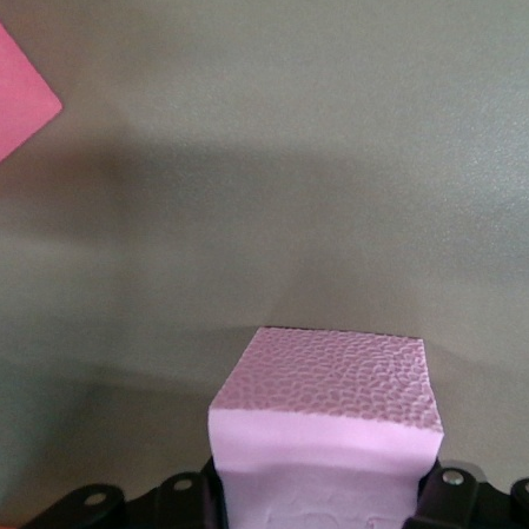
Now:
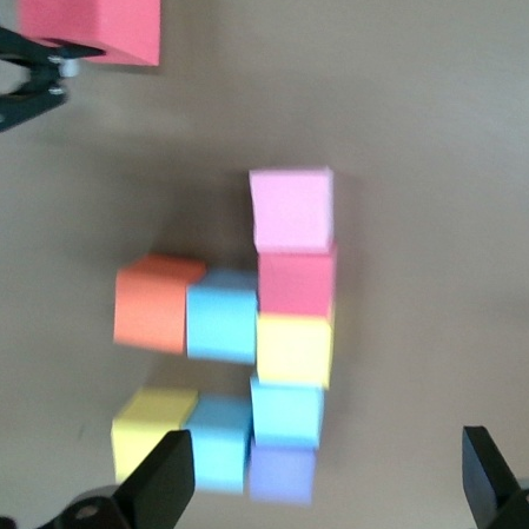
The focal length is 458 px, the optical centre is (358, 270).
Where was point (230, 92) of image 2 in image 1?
[167, 176]
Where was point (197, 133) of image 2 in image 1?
[88, 270]
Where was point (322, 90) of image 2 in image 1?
[399, 174]
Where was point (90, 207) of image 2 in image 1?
out of view
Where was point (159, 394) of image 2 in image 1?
out of view
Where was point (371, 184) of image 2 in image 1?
[509, 398]
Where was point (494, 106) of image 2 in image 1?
out of view
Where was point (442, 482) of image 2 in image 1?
out of view
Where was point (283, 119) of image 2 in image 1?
[297, 243]
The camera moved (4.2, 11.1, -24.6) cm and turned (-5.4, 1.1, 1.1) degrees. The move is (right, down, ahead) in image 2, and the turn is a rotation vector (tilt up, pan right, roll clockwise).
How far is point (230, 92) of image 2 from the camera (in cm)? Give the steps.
Same point in image 1: (167, 176)
Lens distortion: small
With the camera's turn undone = (167, 176) rotated by (5.4, -1.1, -1.1) degrees = (150, 133)
Parallax in x = 150 - 230 = -80 px
Pixels from centre = 150 - 358 = -208 px
Depth = (focal length * move right - pixels from centre * move ahead) / parallax = (458 * 4.2 - (-208) * (-24.6)) / (-80) = (1923.6 - 5116.8) / (-80) = -3193.2 / (-80) = 39.9 cm
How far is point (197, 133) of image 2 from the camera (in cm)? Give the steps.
Same point in image 1: (88, 270)
Lens distortion: small
With the camera's turn undone = (88, 270) rotated by (5.4, -1.1, -1.1) degrees = (75, 232)
Parallax in x = 75 - 197 = -122 px
Pixels from centre = 75 - 358 = -283 px
Depth = (focal length * move right - pixels from centre * move ahead) / parallax = (458 * 4.2 - (-283) * (-24.6)) / (-122) = (1923.6 - 6961.8) / (-122) = -5038.2 / (-122) = 41.3 cm
